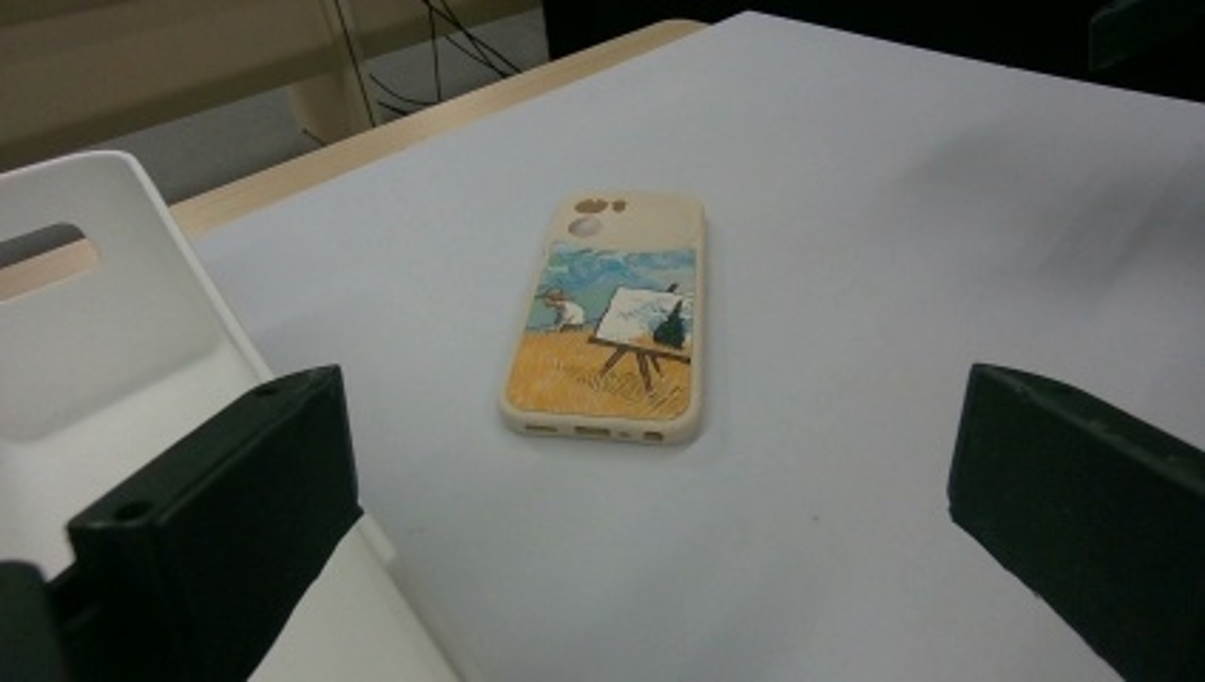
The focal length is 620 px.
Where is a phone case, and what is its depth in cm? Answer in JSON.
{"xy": [603, 382], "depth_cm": 25.2}
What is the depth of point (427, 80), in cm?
215.0
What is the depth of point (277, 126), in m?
2.072
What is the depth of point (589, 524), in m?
0.217
